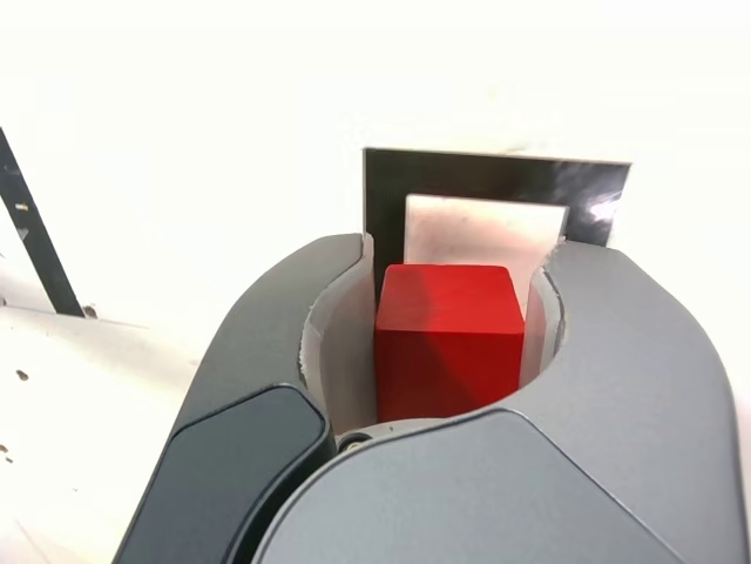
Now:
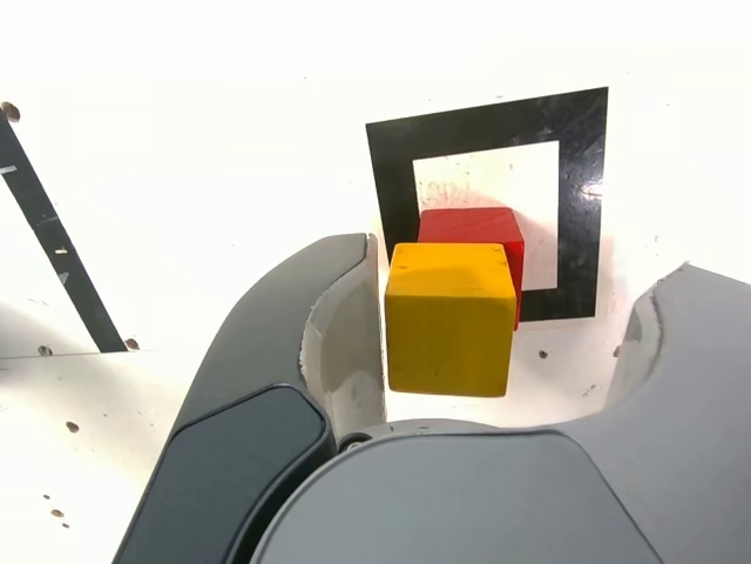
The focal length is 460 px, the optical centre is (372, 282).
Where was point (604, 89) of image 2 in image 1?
[628, 165]
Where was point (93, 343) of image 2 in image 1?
[49, 303]
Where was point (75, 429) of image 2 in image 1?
[25, 378]
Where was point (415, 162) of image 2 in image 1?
[409, 197]
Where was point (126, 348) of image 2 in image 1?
[83, 314]
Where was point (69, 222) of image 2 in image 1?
[33, 183]
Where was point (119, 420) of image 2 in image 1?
[71, 378]
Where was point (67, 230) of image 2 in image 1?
[29, 188]
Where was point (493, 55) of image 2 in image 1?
[514, 103]
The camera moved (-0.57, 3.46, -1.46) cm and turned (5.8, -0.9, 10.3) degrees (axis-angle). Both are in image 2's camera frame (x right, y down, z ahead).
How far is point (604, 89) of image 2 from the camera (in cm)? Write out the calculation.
In image 1: (628, 165)
Lens distortion: small
With the camera's turn undone = (628, 165) rotated by (-5.8, 0.9, -10.3) degrees = (610, 169)
Disparity in y = 169 − 89 = 80 px
Pixels from centre = 169 − 282 = -113 px
Depth = (focal length × move down − pixels from centre × move ahead) / disparity = (460 × 3.46 − (-113) × (-1.46)) / 80 = (1591.6 − 164.98) / 80 = 1426.62 / 80 = 17.8 cm
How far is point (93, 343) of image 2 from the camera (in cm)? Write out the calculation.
In image 1: (49, 303)
Lens distortion: small
With the camera's turn undone = (49, 303) rotated by (-5.8, 0.9, -10.3) degrees = (68, 407)
Disparity in y = 407 − 343 = 64 px
Pixels from centre = 407 − 282 = 125 px
Depth = (focal length × move down − pixels from centre × move ahead) / disparity = (460 × 3.46 − 125 × (-1.46)) / 64 = (1591.6 − (-182.5)) / 64 = 1774.1 / 64 = 27.7 cm
